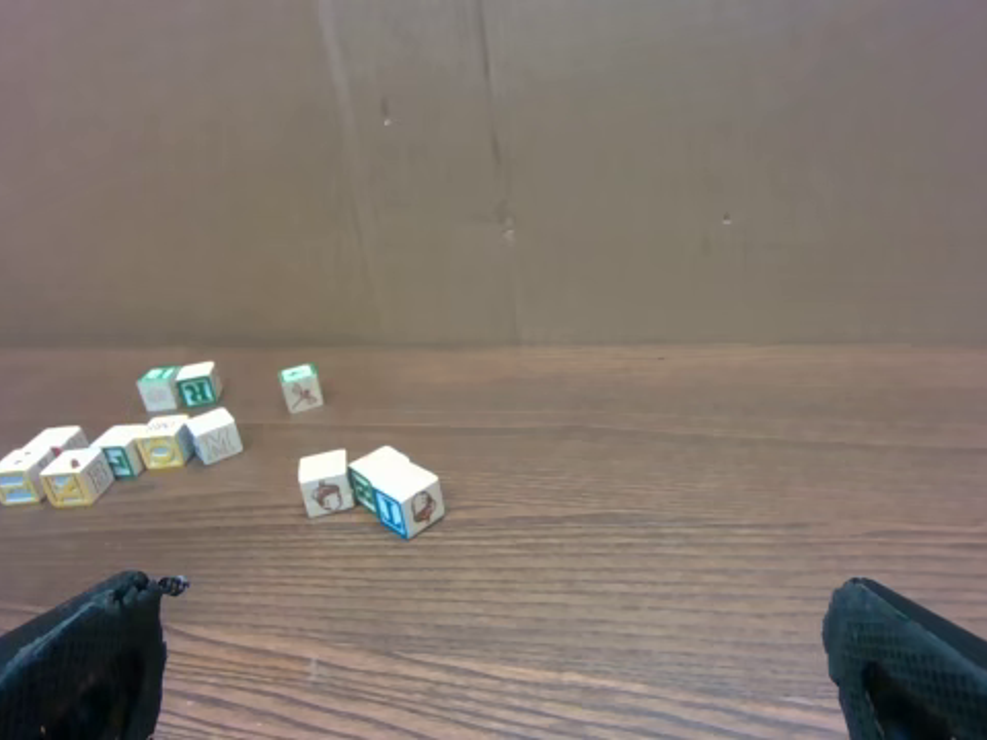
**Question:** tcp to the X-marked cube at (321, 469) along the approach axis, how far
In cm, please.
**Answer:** 29.4 centimeters

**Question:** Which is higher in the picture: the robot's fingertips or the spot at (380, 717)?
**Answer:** The robot's fingertips

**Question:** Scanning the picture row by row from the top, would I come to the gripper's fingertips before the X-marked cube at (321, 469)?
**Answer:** No

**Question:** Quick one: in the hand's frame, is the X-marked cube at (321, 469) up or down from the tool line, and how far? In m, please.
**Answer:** Down by 0.169 meters

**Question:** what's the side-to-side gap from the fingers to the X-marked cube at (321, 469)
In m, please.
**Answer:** Left by 0.124 meters

